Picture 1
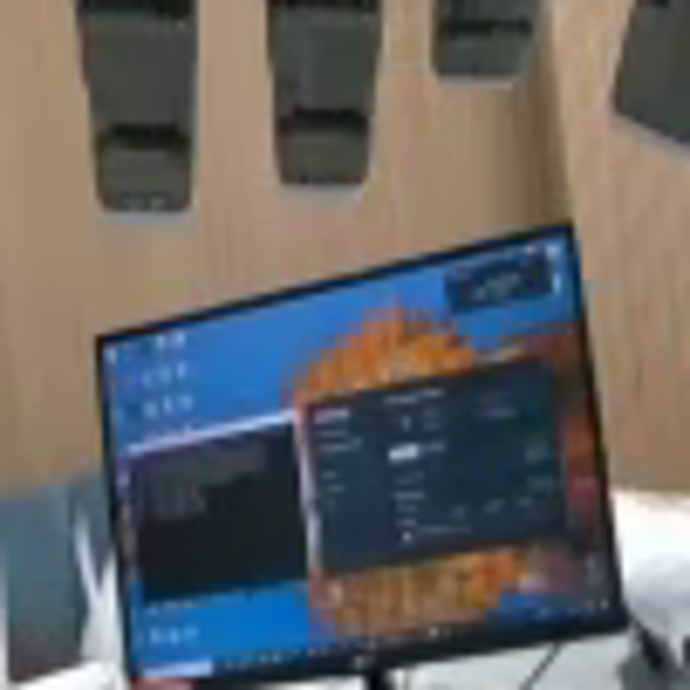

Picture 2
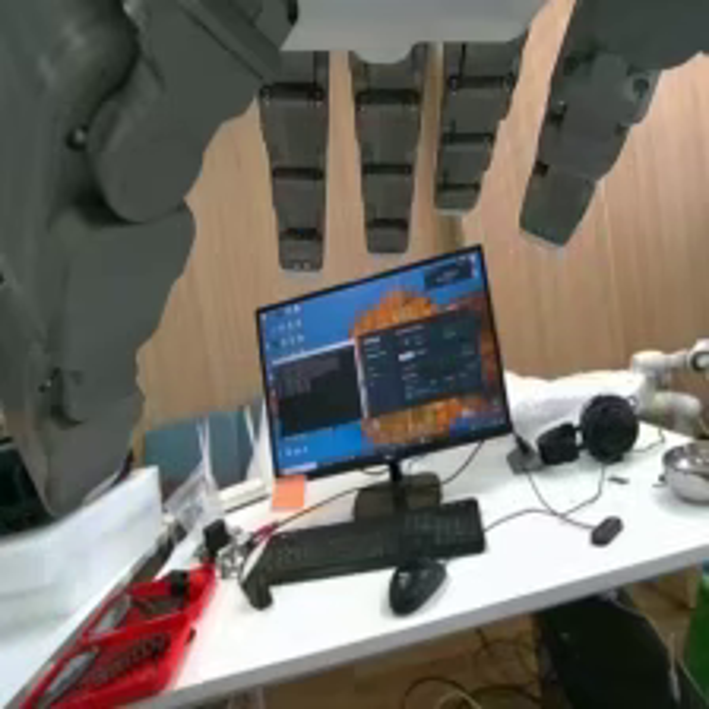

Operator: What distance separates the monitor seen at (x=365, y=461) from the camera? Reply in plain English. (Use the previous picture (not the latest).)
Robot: I'd estimate 1029 mm.
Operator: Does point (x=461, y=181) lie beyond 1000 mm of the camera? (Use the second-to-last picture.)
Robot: yes
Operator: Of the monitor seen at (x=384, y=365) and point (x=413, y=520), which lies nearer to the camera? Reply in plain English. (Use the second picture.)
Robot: Point (x=413, y=520) sits closer.
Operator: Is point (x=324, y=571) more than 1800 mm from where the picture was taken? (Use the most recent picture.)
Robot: no
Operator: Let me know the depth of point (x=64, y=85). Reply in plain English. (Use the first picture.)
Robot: The camera is 2717 mm from point (x=64, y=85).
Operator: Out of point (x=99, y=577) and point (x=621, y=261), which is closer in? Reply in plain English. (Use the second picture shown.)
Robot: Point (x=99, y=577) is nearer.
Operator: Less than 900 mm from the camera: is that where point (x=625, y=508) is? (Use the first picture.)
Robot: no
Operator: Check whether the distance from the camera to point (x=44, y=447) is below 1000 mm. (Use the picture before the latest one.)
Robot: no
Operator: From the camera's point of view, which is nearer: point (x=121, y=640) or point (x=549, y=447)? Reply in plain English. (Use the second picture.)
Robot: It looks like point (x=121, y=640) is nearer.
